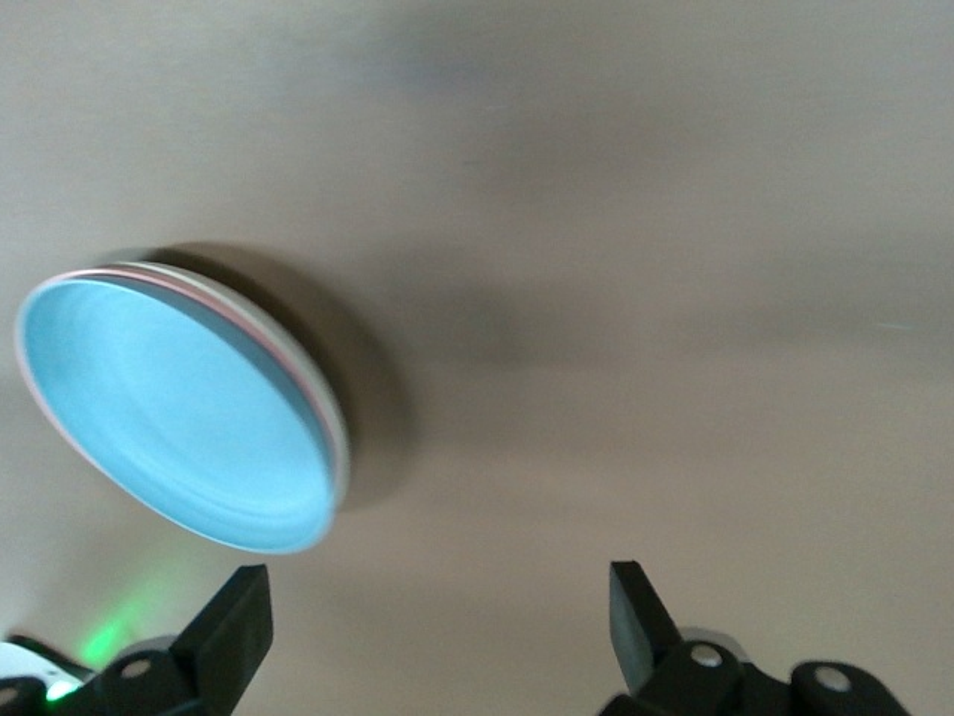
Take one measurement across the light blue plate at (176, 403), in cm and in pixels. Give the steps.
Real span ≈ 19.8 cm
Edges: (31, 295), (330, 520)
Span in pixels = √((330 − 31)² + (520 − 295)²) = 374 px
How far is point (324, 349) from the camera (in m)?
0.315
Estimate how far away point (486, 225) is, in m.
0.247
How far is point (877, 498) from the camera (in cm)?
25.9
